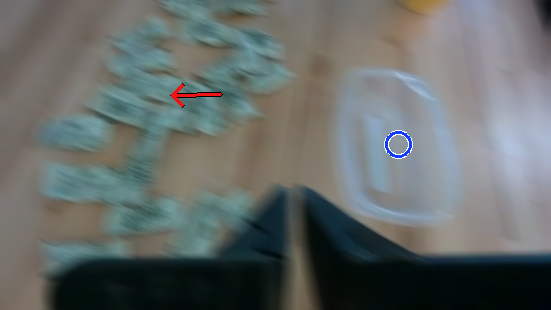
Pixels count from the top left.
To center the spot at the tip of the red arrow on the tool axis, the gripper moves 109 mm to the left and 15 mm up.
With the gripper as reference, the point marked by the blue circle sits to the right.
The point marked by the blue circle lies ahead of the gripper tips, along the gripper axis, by 184 mm.
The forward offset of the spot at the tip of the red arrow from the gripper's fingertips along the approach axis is 176 mm.
